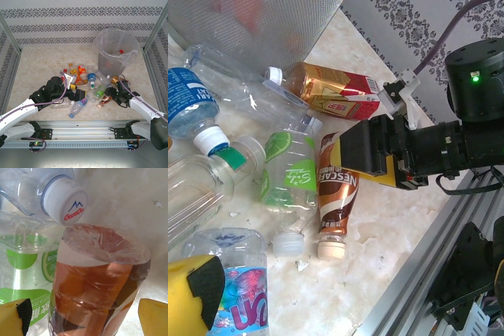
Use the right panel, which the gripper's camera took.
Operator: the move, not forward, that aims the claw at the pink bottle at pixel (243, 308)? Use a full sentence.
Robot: The planar move that aligns the end effector with the pink bottle at pixel (243, 308) is 89 millimeters to the left and 115 millimeters down.
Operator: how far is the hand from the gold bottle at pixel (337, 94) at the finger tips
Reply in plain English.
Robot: Distance from the fingertips to the gold bottle at pixel (337, 94): 356 millimeters.
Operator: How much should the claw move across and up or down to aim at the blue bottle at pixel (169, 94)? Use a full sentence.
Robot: Centering the claw on the blue bottle at pixel (169, 94) means moving it 187 millimeters to the left and 21 millimeters up.
